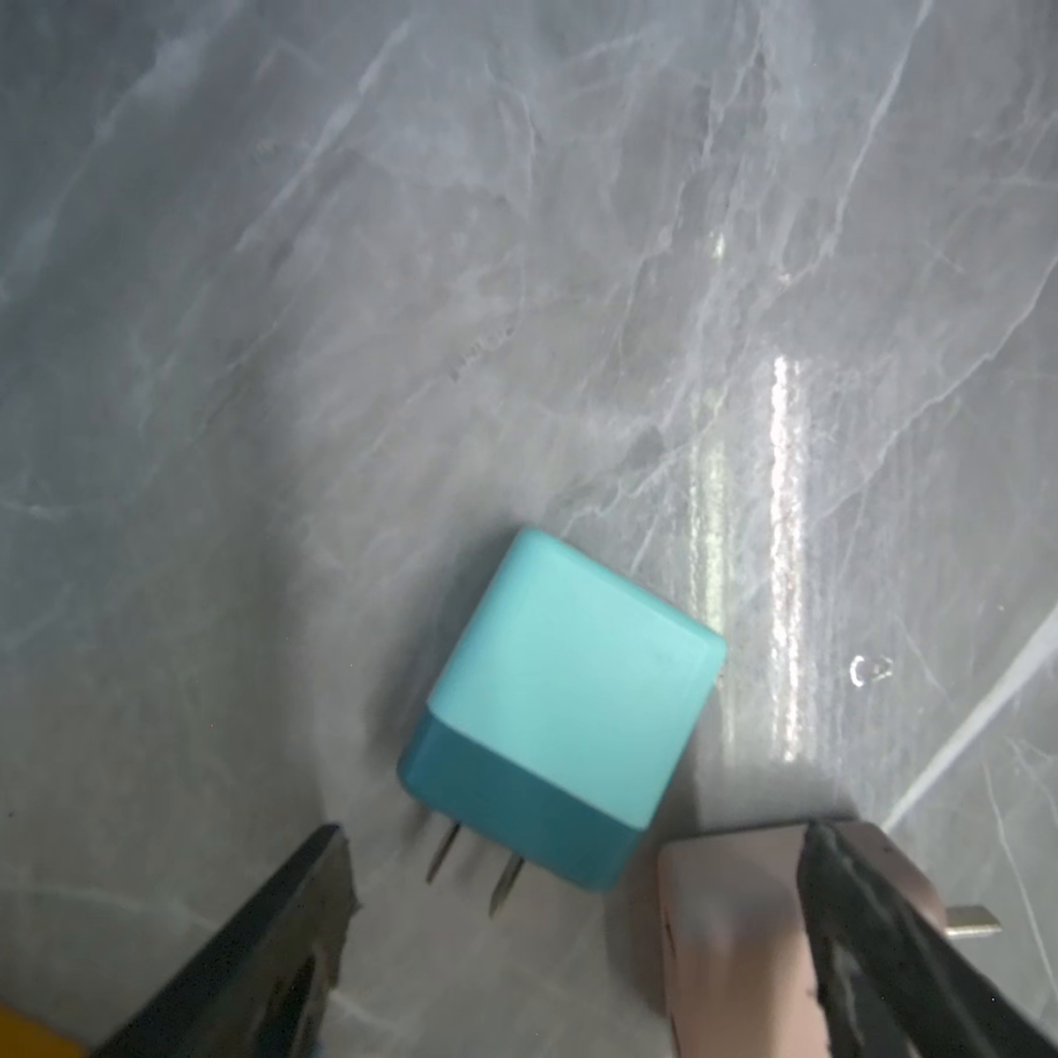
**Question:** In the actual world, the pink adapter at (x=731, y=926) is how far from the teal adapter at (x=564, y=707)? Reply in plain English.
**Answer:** As the crow flies, the pink adapter at (x=731, y=926) to the teal adapter at (x=564, y=707) is 4.5 cm.

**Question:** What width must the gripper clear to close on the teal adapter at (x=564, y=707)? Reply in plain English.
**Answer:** The teal adapter at (x=564, y=707) has a width of 4.0 cm.

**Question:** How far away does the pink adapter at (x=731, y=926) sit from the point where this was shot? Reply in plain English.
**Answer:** Seen from the camera, the pink adapter at (x=731, y=926) lies at a depth of 9.9 cm.

